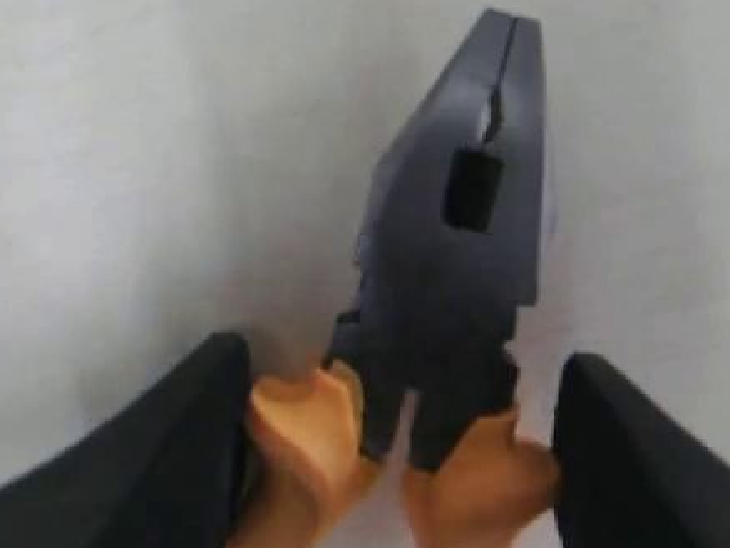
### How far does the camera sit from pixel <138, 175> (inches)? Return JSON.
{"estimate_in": 4.8}

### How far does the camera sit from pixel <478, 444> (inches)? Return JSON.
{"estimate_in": 4.4}

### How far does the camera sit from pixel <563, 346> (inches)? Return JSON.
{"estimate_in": 5.3}

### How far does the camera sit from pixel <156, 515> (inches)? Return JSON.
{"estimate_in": 3.2}

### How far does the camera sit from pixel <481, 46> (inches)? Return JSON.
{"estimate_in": 4.2}

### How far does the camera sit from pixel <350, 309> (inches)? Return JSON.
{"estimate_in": 5.0}

